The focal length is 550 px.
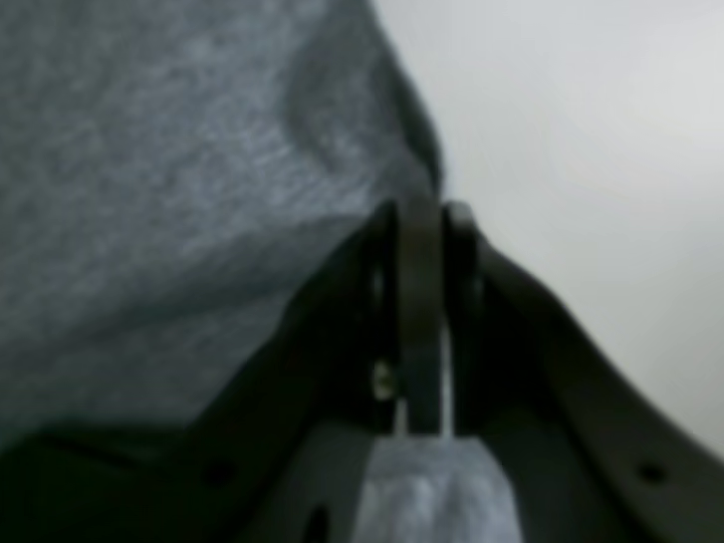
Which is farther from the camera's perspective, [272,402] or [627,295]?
[627,295]

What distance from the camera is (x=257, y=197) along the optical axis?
0.13 m

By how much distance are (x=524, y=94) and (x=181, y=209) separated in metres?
0.09

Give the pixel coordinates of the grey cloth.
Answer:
[49, 142]

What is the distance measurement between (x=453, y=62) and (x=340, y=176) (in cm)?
4.0

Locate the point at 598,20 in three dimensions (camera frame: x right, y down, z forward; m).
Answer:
(0.060, -0.064, 0.133)

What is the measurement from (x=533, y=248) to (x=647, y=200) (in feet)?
0.12

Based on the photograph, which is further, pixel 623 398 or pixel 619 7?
pixel 619 7

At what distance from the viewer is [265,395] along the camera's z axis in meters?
0.07

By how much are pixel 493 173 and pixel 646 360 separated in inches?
2.82

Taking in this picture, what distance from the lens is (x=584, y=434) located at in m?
0.06

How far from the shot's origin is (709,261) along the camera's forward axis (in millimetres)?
146

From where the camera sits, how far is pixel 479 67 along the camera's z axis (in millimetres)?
133

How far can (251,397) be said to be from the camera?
70mm

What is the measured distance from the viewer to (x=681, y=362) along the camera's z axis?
0.492ft

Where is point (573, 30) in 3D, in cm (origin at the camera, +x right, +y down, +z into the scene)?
(5.4, -6.1, 13.3)

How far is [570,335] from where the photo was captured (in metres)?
0.07
